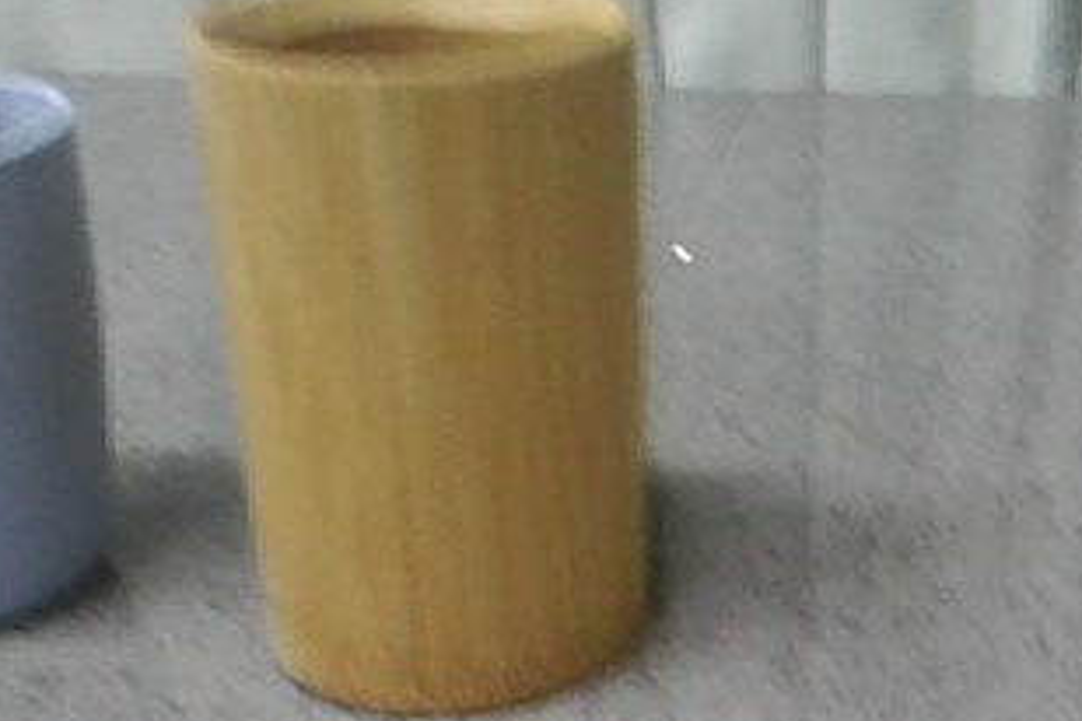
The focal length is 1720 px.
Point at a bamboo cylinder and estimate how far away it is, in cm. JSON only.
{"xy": [414, 134], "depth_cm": 28.0}
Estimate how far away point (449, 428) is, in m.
0.31
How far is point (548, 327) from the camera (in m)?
0.31
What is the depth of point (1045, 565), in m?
0.39
